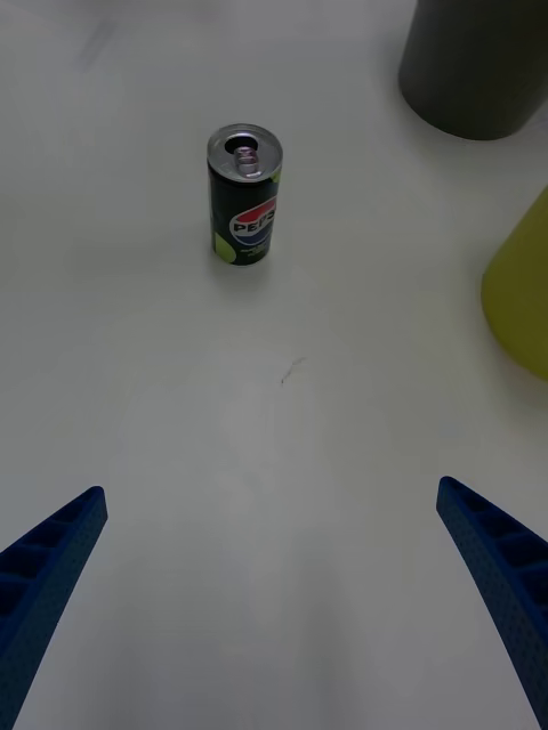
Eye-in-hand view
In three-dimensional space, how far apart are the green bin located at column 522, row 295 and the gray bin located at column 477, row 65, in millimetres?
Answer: Straight line: 228 mm.
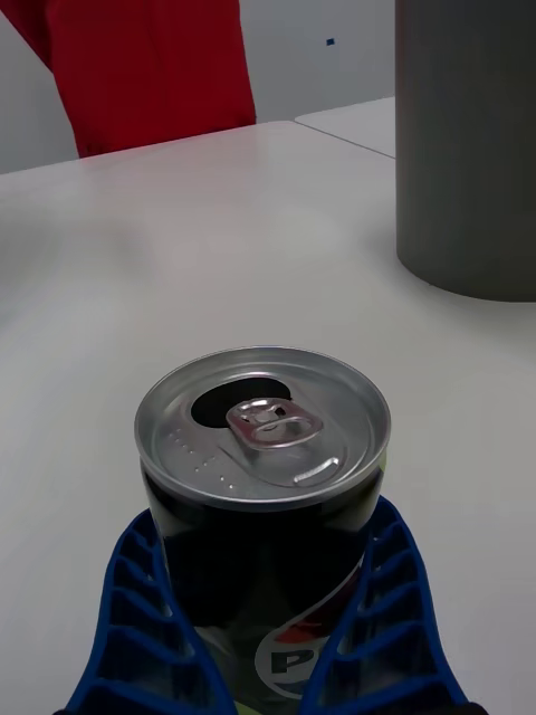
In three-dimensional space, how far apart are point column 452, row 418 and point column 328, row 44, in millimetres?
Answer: Straight line: 1860 mm.
